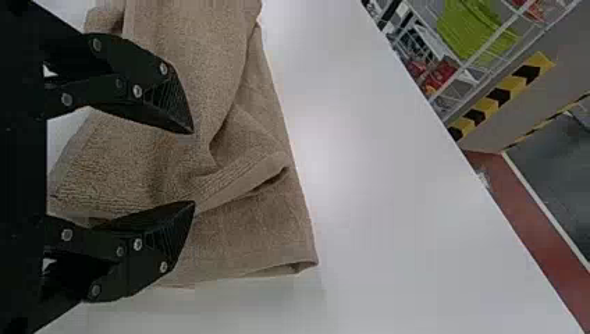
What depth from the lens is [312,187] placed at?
0.311 m

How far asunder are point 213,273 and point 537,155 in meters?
3.855

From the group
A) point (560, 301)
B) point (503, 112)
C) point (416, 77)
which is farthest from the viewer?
point (503, 112)

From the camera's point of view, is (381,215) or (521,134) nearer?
(381,215)

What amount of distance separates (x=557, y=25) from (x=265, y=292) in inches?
87.25

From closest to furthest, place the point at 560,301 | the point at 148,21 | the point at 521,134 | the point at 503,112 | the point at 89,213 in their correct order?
the point at 89,213, the point at 148,21, the point at 560,301, the point at 503,112, the point at 521,134

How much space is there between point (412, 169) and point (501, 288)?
0.173m

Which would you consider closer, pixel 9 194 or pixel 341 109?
pixel 9 194

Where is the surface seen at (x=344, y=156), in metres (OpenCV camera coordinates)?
(0.054, -0.011, 0.364)

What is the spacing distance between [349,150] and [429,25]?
1591 millimetres

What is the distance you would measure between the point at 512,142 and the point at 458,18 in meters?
1.546

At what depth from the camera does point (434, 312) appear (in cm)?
28.5

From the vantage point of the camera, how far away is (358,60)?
0.546 metres

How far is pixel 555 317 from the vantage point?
0.358 metres

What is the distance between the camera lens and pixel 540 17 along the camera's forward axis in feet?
4.260

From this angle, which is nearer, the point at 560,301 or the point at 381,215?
the point at 381,215

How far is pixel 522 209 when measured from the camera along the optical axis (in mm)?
2307

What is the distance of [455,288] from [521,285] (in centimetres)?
11.9

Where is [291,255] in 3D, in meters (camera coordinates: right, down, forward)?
(-0.006, 0.065, 0.217)

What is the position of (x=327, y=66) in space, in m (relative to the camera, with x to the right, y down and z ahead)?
(0.045, -0.159, 0.482)

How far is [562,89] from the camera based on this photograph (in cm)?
200.0

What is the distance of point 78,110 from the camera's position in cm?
24.8

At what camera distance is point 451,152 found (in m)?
0.493
